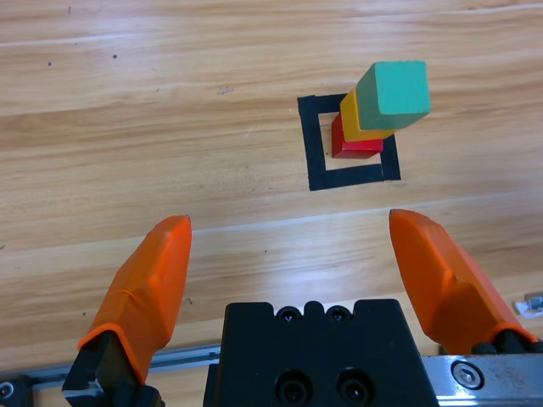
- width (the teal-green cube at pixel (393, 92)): 53 mm.
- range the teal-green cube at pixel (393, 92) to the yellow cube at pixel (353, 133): 58 mm.
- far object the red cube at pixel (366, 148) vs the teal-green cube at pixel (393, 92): The red cube.
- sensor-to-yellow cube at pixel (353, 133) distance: 296 mm.
